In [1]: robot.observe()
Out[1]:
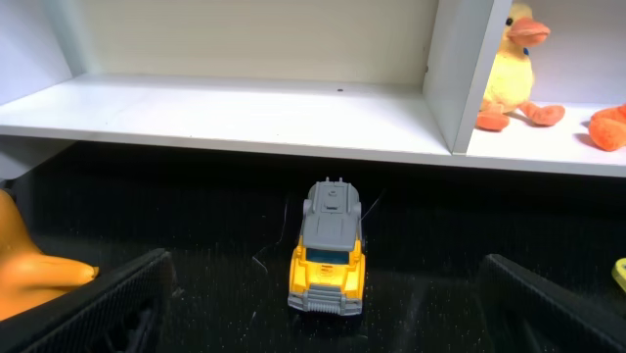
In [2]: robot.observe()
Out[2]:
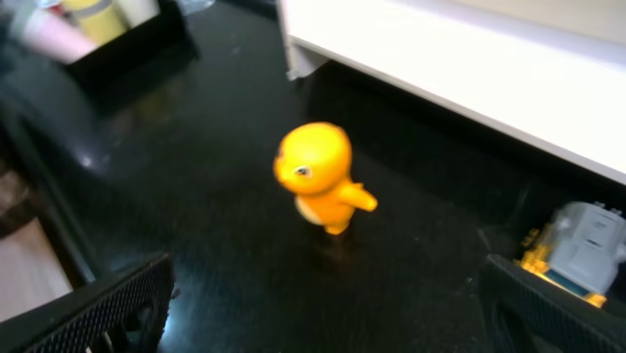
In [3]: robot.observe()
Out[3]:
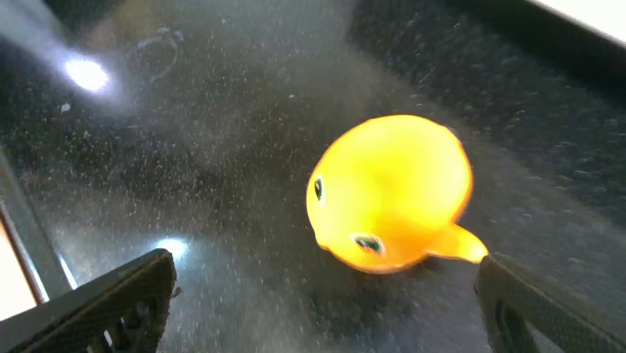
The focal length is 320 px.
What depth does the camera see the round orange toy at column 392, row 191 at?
~11.6 cm.
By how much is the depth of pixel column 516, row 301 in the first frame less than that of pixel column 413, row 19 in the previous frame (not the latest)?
37.0 cm.
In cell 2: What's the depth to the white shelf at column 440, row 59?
~38.7 cm.
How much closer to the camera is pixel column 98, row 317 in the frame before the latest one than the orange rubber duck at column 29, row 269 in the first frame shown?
13.1 cm.
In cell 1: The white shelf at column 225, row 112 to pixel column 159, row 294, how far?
~30.2 cm.
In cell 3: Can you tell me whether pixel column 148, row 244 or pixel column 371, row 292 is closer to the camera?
Pixel column 371, row 292.
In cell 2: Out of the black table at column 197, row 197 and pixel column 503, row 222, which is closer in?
Pixel column 503, row 222.
